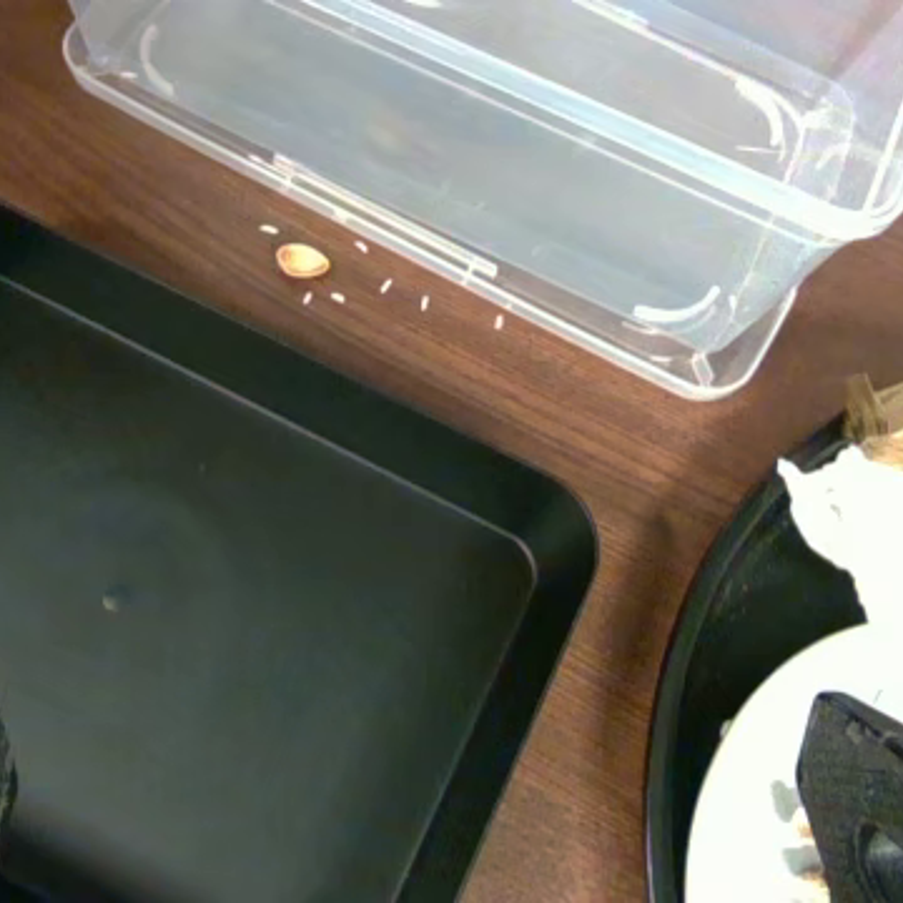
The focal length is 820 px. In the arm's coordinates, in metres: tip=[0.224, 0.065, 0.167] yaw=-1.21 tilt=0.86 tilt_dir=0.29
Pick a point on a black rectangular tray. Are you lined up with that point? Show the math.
Black rectangular tray: at (6, 487)
Spot straight below the gripper: (358, 774)
Error right in the image ≈ -0.125 m
Error up in the image ≈ 0.091 m
Image right, in the arm's axes = (cos(yaw), sin(yaw)) = (cos(-1.21), sin(-1.21)) = (0.353, -0.936)
Image up, in the arm's axes = (-sin(yaw), cos(yaw)) = (0.936, 0.353)
Move = error right × image right + error up × image up = -0.125 × (0.353, -0.936) + 0.091 × (0.936, 0.353) = (0.041, 0.149) m
Goal = tip + move = (0.224, 0.065) + (0.041, 0.149) = (0.265, 0.214) m
Distance to move = √(0.041² + 0.149²) = 0.155 m
Lined up (within 0.02 m)? 0.155 ≥ 0.02, so no
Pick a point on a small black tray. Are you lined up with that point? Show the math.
Small black tray: at (771, 598)
Spot straight below the gripper: (358, 774)
Error right in the image ≈ 0.146 m
Error up in the image ≈ 0.060 m
Image right, in the arm's axes = (cos(yaw), sin(yaw)) = (cos(-1.21), sin(-1.21)) = (0.353, -0.936)
Image up, in the arm's axes = (-sin(yaw), cos(yaw)) = (0.936, 0.353)
Move = error right × image right + error up × image up = 0.146 × (0.353, -0.936) + 0.060 × (0.936, 0.353) = (0.108, -0.115) m
Goal = tip + move = (0.224, 0.065) + (0.108, -0.115) = (0.332, -0.050) m
Distance to move = √(0.108² + (-0.115)²) = 0.158 m
Lined up (within 0.02 m)? 0.158 ≥ 0.02, so no
